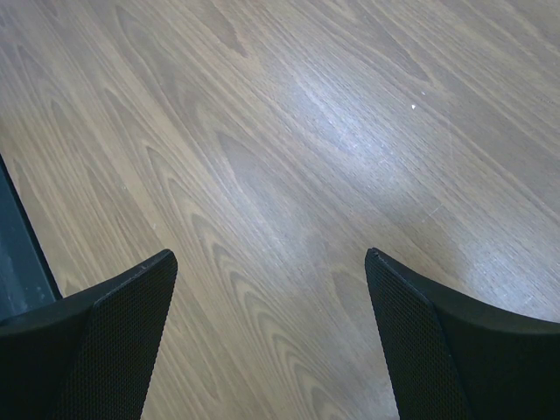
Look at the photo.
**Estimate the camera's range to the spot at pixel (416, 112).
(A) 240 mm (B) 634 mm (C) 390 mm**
A

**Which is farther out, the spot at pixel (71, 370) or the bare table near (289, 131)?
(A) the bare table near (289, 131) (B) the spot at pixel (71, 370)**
A

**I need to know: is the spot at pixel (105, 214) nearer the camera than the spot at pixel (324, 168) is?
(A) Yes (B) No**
B

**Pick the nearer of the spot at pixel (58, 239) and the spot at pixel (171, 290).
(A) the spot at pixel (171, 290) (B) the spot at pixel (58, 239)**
A

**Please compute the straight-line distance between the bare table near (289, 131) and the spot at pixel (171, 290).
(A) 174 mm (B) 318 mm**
A

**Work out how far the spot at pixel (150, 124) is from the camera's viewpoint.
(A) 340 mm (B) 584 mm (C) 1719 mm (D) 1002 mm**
A

